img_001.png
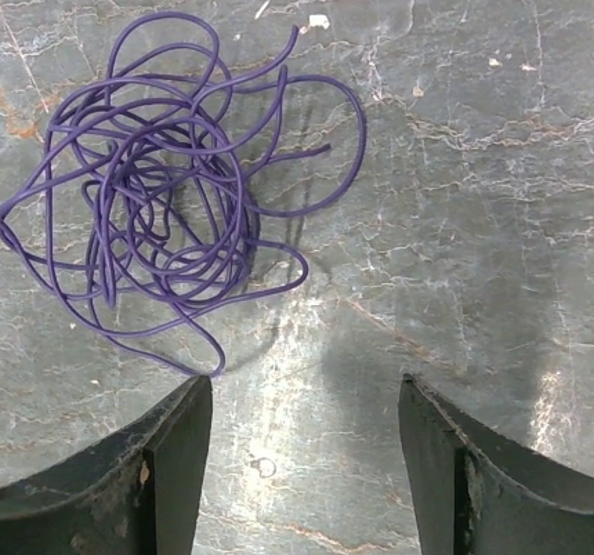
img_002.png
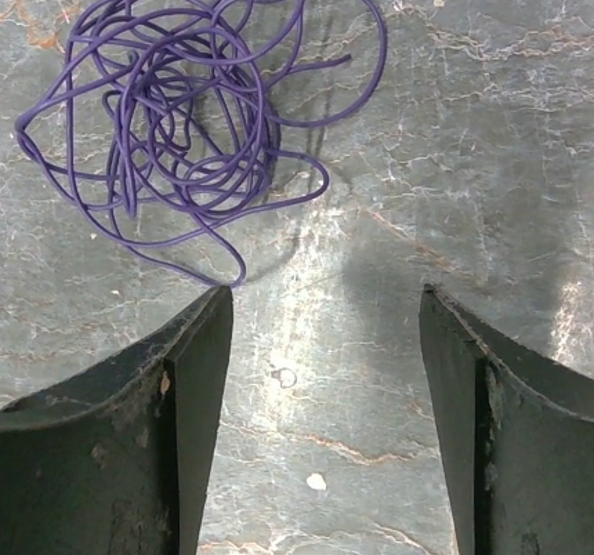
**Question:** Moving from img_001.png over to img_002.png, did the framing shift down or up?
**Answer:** down

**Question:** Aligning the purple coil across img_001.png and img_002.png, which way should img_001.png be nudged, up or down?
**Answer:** up

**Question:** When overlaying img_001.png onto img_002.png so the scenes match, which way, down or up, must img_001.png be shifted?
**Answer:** up

